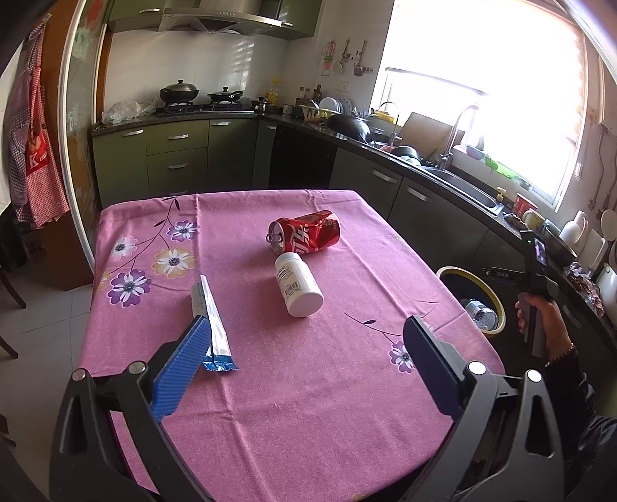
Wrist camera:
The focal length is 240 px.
<question>What depth does the camera see the table near (347, 405) at, in meters?</question>
<answer>0.206 metres</answer>
<question>How far does the spot at pixel (201, 211) sit from the spot at pixel (327, 243), in meters?</question>
<answer>0.256 metres</answer>
<question>the depth at the crushed can near (304, 233), in meters?</question>
<answer>0.354 metres</answer>
<question>What's the distance between the spot at pixel (120, 314) and the table near (347, 405), in meters?</question>
<answer>0.288 metres</answer>
